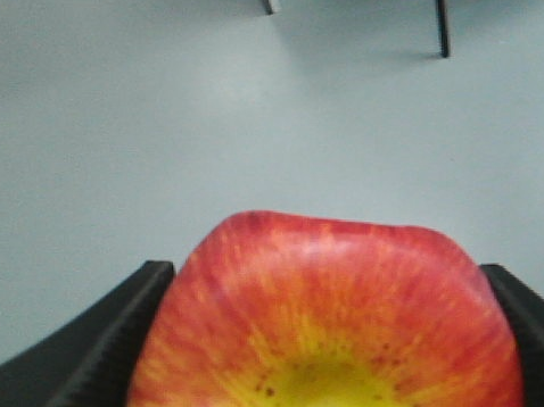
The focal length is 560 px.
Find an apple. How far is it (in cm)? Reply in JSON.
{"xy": [308, 334], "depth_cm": 9.5}
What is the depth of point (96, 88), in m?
1.352
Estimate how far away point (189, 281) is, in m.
0.101
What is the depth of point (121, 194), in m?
1.239
